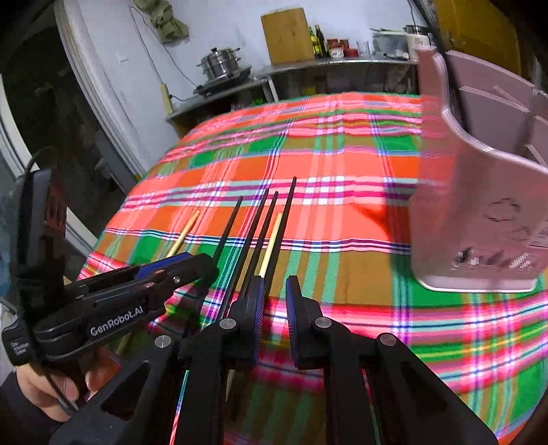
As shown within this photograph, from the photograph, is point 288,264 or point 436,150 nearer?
point 436,150

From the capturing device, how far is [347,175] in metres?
0.208

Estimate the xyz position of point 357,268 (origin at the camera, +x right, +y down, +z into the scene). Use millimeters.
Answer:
(62, 28, 143)

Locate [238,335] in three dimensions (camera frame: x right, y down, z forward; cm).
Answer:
(-1.3, 4.2, 7.5)

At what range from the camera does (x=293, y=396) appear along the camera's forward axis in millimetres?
100

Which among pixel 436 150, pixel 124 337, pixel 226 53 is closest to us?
pixel 436 150

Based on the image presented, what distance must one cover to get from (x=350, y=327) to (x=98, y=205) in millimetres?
3203

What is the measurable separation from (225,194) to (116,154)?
1.788 meters

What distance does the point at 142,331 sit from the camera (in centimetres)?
15.7

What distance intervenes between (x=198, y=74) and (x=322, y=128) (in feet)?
5.188

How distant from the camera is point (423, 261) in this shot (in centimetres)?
11.6

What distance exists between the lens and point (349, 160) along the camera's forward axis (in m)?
0.222

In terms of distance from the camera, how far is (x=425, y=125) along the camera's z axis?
0.099 m

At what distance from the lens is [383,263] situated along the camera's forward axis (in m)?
0.139

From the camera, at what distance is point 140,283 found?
0.349 ft

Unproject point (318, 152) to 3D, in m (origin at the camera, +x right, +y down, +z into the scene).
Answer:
(0.058, -0.096, 0.246)

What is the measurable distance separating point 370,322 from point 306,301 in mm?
57

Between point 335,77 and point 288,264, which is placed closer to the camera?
point 288,264

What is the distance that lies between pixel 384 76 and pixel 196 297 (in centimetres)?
158.0

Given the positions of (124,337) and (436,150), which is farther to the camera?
(124,337)

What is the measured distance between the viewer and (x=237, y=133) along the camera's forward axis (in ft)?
1.215

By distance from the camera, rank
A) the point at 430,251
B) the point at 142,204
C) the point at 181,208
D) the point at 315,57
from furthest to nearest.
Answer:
1. the point at 315,57
2. the point at 142,204
3. the point at 181,208
4. the point at 430,251

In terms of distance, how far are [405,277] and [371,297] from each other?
3.0cm
